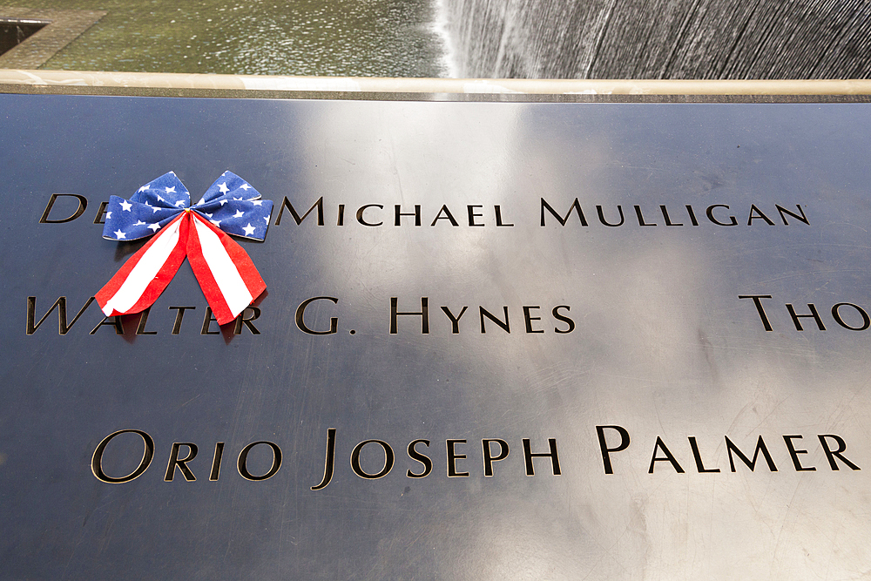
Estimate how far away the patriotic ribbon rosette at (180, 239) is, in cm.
87.0
